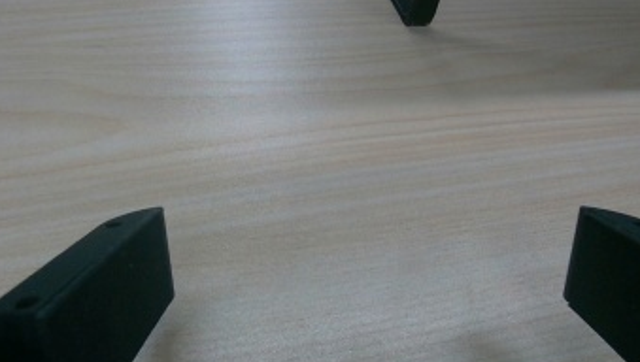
In this picture, how far from the camera is the spot at pixel (404, 25)?
(A) 0.195 m (B) 0.136 m (C) 0.065 m (D) 0.094 m
(A)
Find the depth of the spot at pixel (369, 17).
(A) 0.197 m (B) 0.133 m
(A)
I want to know how far the spot at pixel (265, 36) is from the spot at pixel (134, 189).
(A) 0.009 m (B) 0.020 m (C) 0.091 m (D) 0.043 m
(C)
What's the depth to the spot at pixel (134, 189)?
(A) 0.227 m (B) 0.069 m (C) 0.413 m (D) 0.125 m
(D)
What's the depth to the spot at pixel (618, 0)?
(A) 0.235 m (B) 0.447 m
(A)
How far is the spot at pixel (597, 106) from the spot at pixel (369, 17)?
(A) 0.069 m (B) 0.169 m (C) 0.108 m (D) 0.264 m
(C)
